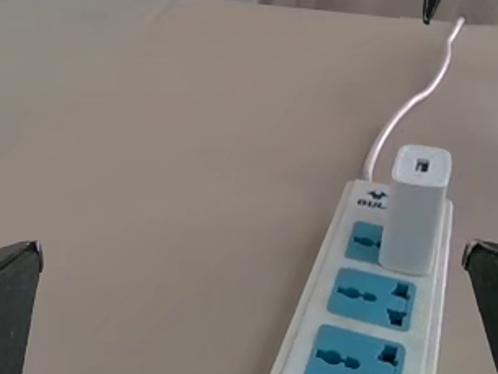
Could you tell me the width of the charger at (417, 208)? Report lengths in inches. 0.9 inches
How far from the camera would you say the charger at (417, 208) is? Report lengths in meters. 0.271 meters
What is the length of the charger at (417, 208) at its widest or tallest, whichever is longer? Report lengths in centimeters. 5.7 centimeters
